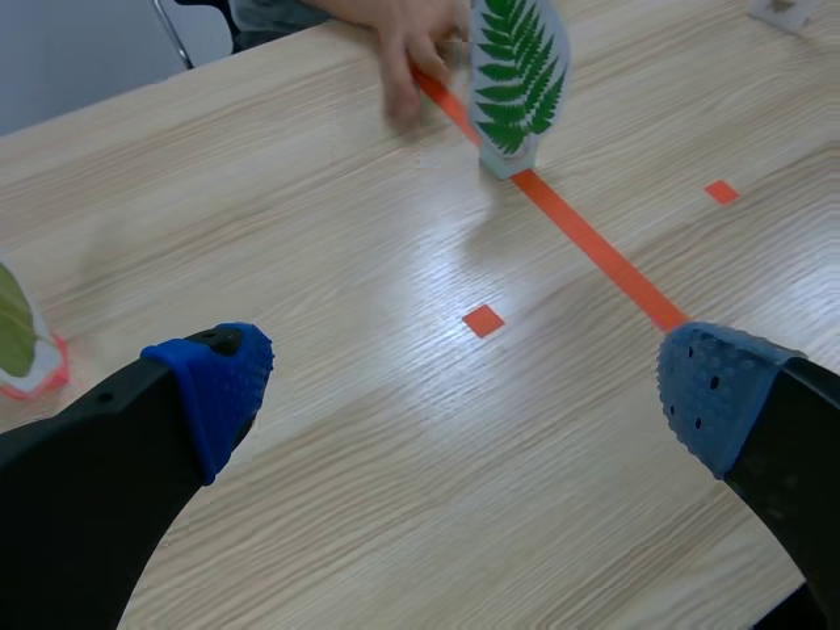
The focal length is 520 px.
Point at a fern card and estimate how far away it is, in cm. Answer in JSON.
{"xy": [520, 53], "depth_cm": 32.0}
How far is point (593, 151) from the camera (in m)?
0.413
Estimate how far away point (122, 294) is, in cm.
36.2
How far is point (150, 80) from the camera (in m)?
0.804
